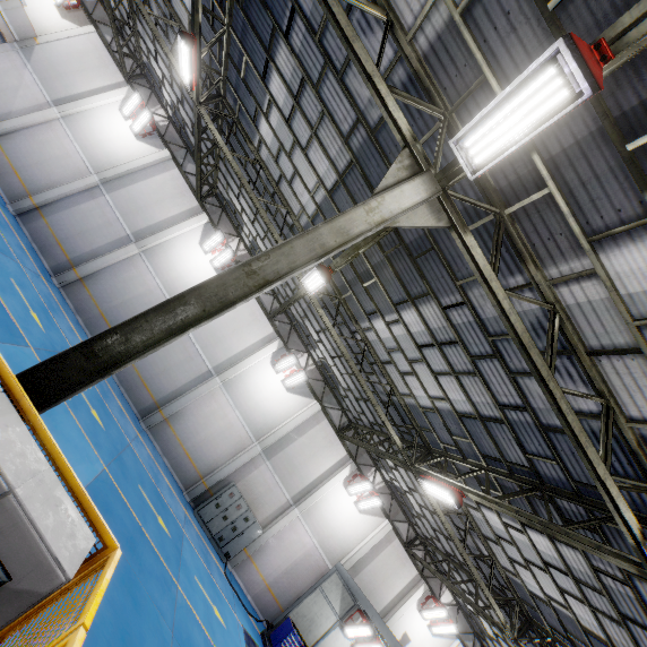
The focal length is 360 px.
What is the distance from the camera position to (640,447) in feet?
21.5

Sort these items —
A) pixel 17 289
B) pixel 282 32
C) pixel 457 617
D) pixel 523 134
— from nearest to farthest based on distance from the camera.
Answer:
pixel 523 134 → pixel 282 32 → pixel 17 289 → pixel 457 617

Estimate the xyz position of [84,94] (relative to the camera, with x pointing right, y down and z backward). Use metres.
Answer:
(-12.60, -12.06, -18.51)

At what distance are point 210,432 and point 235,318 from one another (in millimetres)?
6026

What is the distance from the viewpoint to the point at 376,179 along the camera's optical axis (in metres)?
8.64

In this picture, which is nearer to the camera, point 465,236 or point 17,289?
point 465,236

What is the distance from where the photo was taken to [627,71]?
420 centimetres

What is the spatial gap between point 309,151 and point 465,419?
9.08 m

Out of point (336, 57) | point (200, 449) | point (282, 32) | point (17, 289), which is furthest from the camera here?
point (200, 449)

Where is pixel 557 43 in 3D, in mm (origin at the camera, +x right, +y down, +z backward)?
(2145, -2580, -3329)

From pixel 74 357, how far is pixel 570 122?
269 inches

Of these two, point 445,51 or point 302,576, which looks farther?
point 302,576

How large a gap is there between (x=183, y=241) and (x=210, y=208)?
246 cm

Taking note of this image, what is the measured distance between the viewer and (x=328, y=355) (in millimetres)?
18359

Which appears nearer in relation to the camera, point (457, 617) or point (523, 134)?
point (523, 134)

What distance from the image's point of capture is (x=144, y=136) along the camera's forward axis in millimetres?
19205

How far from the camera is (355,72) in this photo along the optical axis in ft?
24.5

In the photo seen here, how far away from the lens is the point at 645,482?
22.6ft

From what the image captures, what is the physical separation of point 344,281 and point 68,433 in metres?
9.12

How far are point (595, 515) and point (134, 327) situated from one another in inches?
407

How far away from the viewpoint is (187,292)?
14.1 ft

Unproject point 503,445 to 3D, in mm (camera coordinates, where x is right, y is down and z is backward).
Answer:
(4853, 3266, -9948)

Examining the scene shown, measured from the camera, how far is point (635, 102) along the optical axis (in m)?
4.28
